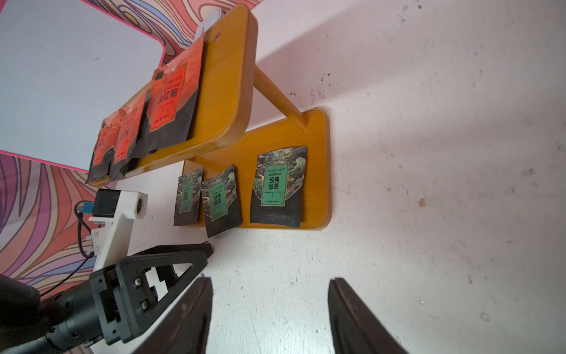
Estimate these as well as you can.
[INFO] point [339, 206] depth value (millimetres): 207
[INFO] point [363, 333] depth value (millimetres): 62
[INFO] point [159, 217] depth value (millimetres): 420
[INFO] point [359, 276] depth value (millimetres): 181
